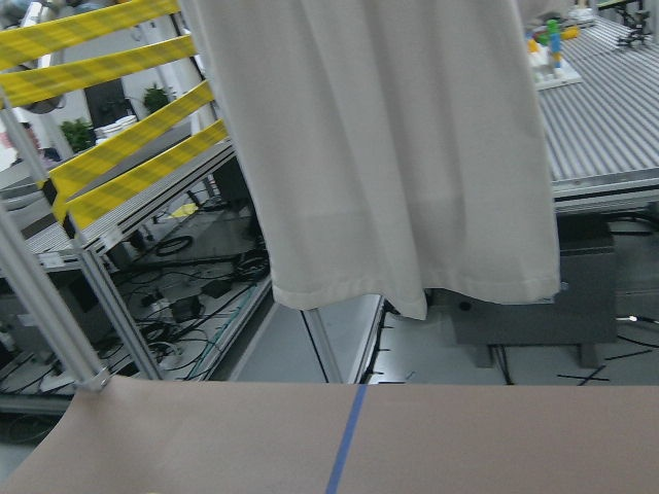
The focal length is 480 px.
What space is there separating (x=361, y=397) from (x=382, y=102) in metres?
0.338

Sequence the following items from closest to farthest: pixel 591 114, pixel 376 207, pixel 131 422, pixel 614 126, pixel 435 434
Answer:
pixel 435 434 → pixel 376 207 → pixel 131 422 → pixel 614 126 → pixel 591 114

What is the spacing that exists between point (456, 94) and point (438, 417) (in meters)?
0.342

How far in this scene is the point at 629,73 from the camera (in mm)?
1304

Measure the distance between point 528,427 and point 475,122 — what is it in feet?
1.034

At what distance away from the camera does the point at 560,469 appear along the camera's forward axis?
40.9 cm

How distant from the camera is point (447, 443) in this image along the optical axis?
0.469 meters

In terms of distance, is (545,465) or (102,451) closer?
(545,465)

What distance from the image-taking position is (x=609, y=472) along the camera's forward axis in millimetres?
393

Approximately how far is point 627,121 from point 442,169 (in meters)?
0.739

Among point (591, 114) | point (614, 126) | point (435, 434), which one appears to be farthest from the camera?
point (591, 114)

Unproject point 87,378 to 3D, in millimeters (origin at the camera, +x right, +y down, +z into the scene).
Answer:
(-370, 197, 727)

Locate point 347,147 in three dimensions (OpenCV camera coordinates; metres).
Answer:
(0.021, -0.121, 0.570)

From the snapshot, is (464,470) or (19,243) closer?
(464,470)

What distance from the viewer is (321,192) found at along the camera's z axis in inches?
23.66

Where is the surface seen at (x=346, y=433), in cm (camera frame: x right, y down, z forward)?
(1.8, 20.1, 52.0)

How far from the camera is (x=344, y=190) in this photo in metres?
0.595

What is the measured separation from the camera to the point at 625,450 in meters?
0.406

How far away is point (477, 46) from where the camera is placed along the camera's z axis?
47.9cm

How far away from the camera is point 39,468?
0.608 metres

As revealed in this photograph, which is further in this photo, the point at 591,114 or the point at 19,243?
the point at 591,114

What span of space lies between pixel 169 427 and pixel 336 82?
1.548ft

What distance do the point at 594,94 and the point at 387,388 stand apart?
3.553 ft
